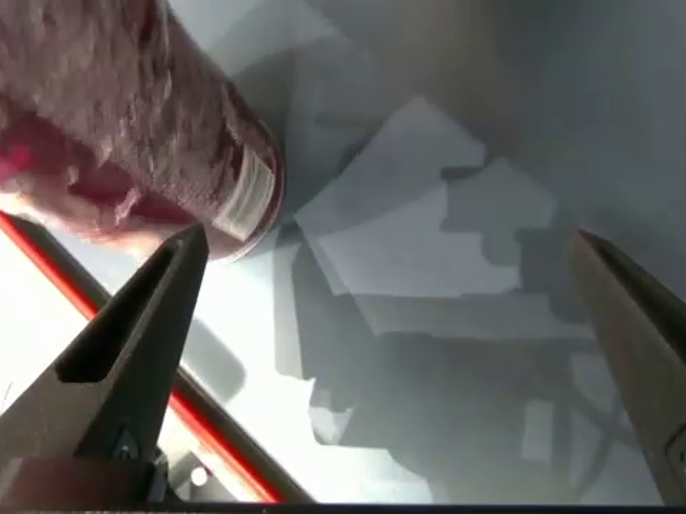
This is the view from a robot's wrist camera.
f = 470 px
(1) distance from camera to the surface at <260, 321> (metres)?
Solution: 0.185 metres
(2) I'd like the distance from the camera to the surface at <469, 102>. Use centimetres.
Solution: 19.1 centimetres
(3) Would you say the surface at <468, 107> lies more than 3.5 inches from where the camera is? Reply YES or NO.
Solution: YES
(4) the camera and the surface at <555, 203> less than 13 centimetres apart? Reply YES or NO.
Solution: NO
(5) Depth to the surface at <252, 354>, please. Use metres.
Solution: 0.183 metres
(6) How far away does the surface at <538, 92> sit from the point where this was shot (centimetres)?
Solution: 18.8 centimetres
